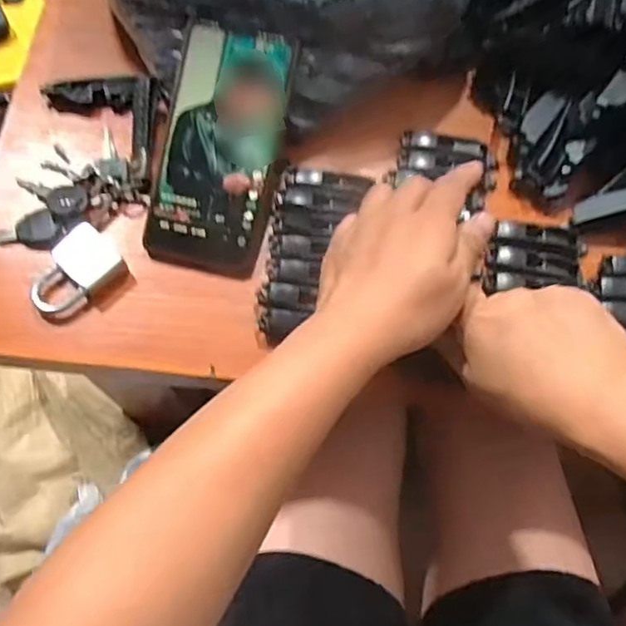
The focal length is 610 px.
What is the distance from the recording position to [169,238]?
0.429 m

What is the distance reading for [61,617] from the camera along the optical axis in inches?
8.41

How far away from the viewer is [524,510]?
0.508 m

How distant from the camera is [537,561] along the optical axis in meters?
0.477

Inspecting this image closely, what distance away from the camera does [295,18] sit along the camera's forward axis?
16.46 inches

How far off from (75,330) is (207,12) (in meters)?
0.236

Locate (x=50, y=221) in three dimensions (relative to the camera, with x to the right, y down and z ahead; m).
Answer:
(-0.186, -0.065, 0.434)

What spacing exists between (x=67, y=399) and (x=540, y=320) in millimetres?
658

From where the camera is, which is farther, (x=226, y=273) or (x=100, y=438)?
(x=100, y=438)

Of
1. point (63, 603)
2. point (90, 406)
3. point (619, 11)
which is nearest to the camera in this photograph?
point (63, 603)

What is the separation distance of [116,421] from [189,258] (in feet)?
1.346

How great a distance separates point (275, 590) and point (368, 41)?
15.79 inches

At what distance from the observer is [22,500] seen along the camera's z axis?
835mm

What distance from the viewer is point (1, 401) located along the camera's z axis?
2.902 feet

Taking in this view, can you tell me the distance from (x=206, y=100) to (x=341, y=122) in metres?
0.124

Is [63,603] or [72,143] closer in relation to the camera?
[63,603]

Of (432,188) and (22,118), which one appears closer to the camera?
(432,188)

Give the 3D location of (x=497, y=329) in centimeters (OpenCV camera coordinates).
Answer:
(9.9, 0.9, 32.7)

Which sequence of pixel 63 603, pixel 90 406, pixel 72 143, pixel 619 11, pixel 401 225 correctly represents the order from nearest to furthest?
pixel 63 603, pixel 401 225, pixel 619 11, pixel 72 143, pixel 90 406

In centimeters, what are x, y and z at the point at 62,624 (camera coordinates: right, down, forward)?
(-8.7, 10.8, 21.2)

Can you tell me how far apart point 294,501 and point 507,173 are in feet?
1.010

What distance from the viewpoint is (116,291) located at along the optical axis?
16.63 inches

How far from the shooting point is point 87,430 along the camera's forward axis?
80.7 cm
